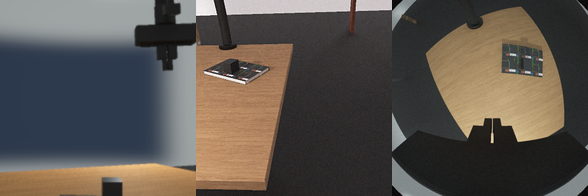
[request] Looking at this photo, what's the depth of point (482, 120)?
a) 688mm
b) 452mm
c) 296mm
d) 195mm
[reply] b) 452mm
[request] How far away does the book at (515, 57) sit from the point where this was shot?
a) 210mm
b) 341mm
[reply] b) 341mm
[request] Identify whichever of the block at (525, 63) and point (420, 104) lies farther from the camera.
a) point (420, 104)
b) the block at (525, 63)
[reply] a) point (420, 104)
